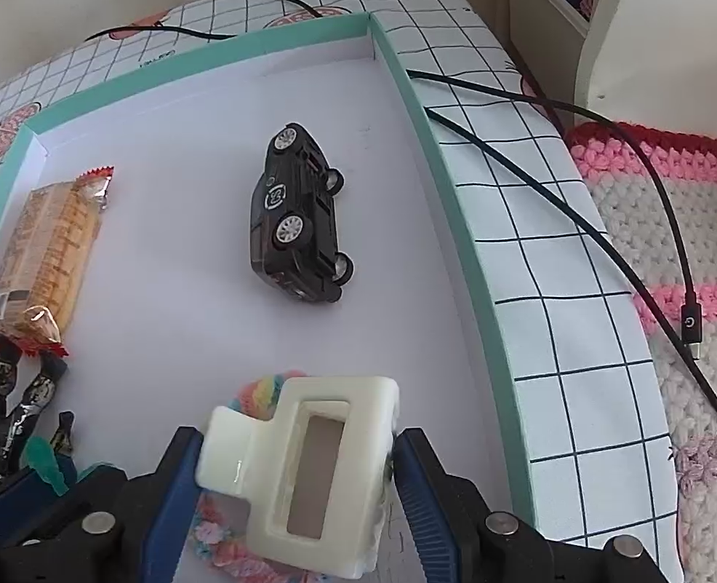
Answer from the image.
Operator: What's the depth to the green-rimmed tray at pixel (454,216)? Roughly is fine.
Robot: about 151 millimetres
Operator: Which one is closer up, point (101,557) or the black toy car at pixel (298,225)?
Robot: point (101,557)
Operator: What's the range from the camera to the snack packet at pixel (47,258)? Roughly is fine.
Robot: about 162 millimetres
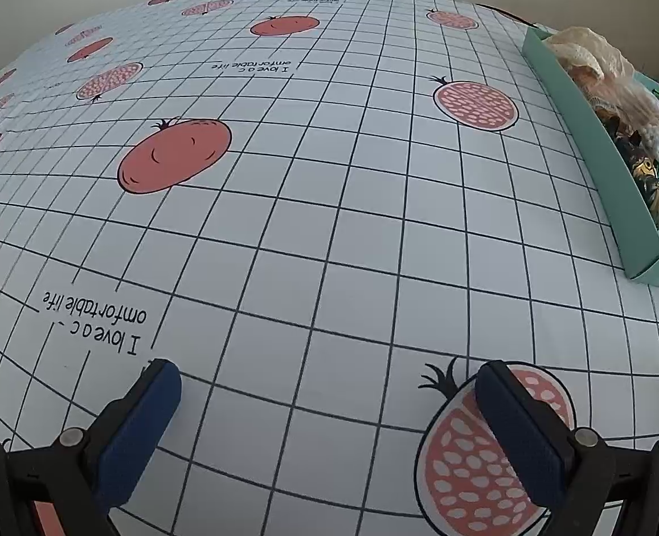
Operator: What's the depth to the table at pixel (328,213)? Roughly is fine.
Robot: about 155 millimetres
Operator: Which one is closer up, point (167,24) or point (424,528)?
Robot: point (424,528)
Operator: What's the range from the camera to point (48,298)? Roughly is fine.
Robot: about 130 millimetres
